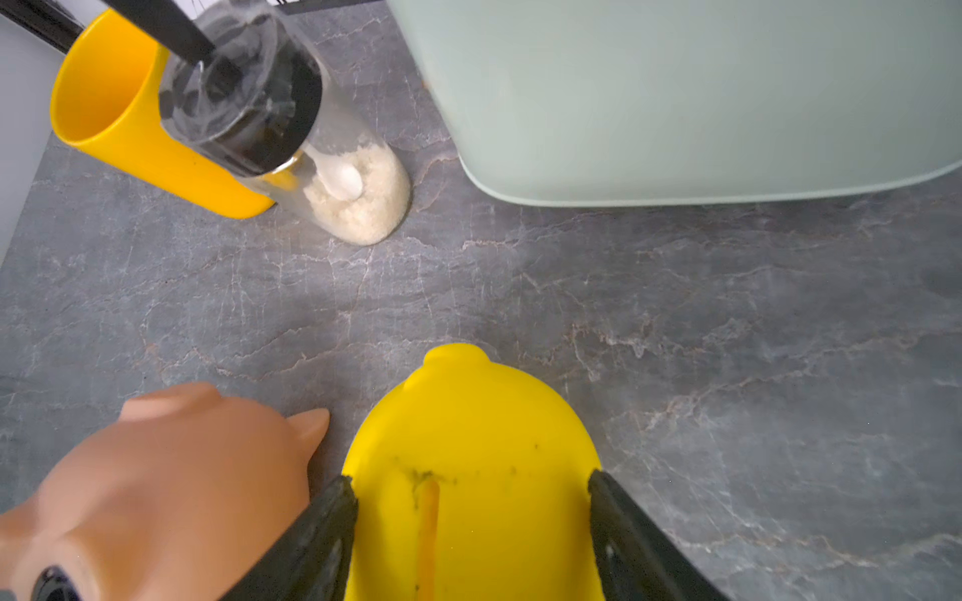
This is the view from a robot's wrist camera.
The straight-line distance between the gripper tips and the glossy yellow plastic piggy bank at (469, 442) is 13 mm.
